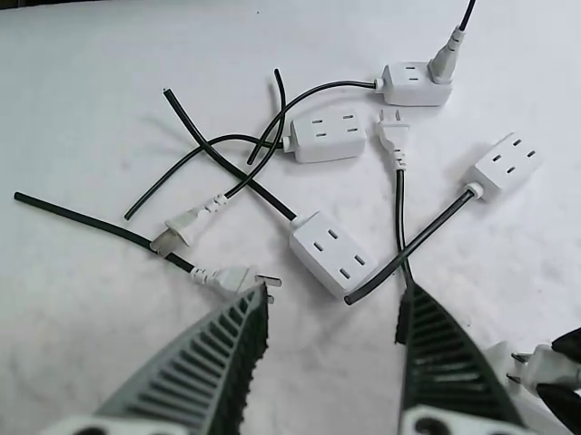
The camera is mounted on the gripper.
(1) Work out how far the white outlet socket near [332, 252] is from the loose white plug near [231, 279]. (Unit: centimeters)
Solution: approx 5.4 cm
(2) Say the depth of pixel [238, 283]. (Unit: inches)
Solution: The camera is 8.3 in from pixel [238, 283].
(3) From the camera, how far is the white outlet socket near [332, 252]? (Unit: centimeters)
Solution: The camera is 21.4 cm from the white outlet socket near [332, 252].
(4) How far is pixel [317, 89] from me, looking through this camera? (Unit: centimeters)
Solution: 27.7 cm, roughly.
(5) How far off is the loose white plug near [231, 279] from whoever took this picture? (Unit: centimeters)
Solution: Approximately 21.2 cm.
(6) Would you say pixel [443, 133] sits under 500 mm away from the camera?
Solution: Yes.
